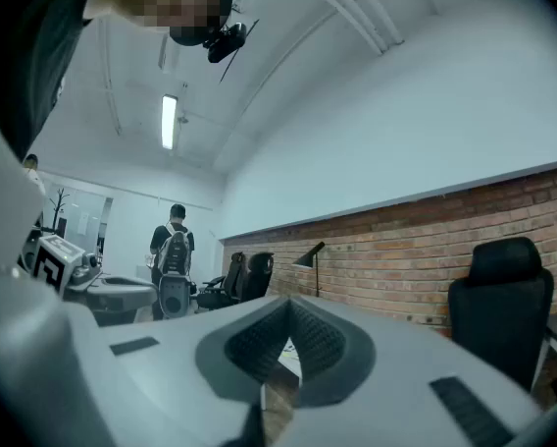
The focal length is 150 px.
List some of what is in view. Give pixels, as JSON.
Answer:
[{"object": "backpack", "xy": [172, 251]}]

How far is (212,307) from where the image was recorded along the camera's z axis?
1.779 m

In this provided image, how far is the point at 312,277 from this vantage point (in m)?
1.167

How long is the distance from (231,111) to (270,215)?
6.010ft

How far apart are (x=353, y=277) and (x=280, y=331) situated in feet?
3.188

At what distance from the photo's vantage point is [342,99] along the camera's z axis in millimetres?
1010

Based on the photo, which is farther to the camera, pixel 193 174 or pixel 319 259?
pixel 193 174

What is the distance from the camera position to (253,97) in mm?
1681

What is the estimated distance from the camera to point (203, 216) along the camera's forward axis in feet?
10.912

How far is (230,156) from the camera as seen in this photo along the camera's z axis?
9.948 feet

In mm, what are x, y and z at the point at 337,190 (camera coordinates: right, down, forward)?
(406, -229, 952)

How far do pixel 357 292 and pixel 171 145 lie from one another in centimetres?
342.1

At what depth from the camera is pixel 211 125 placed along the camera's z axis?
2217 millimetres

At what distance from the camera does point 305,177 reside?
125.1 centimetres

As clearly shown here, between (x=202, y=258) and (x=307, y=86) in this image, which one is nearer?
(x=307, y=86)

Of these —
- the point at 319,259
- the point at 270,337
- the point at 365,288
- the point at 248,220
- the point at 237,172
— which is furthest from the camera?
the point at 237,172

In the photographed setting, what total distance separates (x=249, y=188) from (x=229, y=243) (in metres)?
1.350

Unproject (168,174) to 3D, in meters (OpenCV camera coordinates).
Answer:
(-2.616, -1.132, 2.978)
